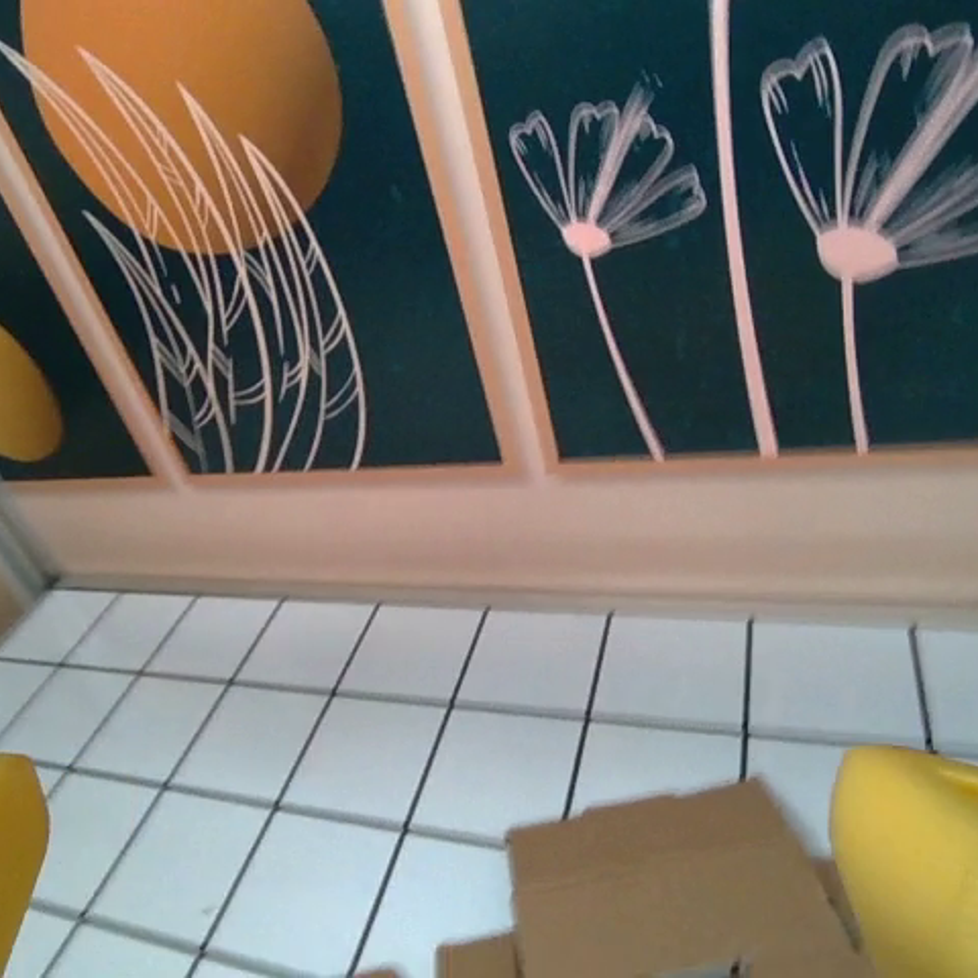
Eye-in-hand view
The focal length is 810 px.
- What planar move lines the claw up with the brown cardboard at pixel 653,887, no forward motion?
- 12.3 cm right, then 30.7 cm down
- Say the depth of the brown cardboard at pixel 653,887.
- 42.9 cm
